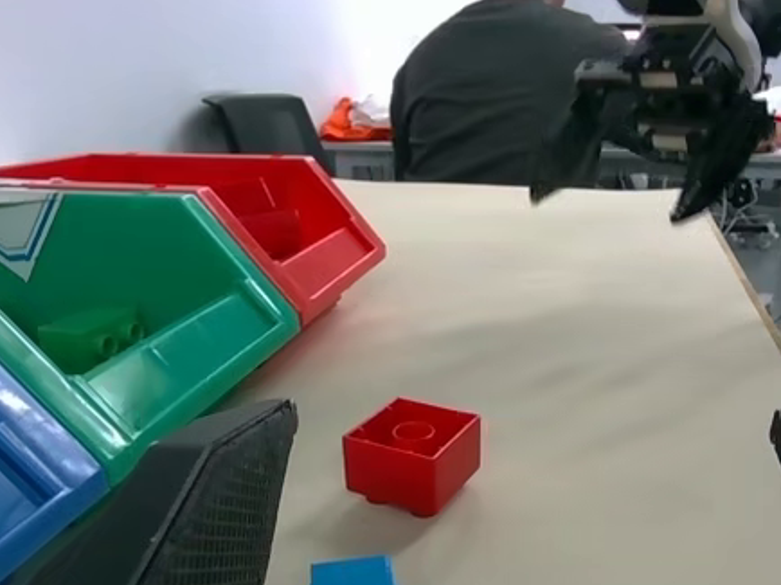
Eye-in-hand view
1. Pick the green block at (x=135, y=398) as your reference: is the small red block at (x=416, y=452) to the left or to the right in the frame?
right
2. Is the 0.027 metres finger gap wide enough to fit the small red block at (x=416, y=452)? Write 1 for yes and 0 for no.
0
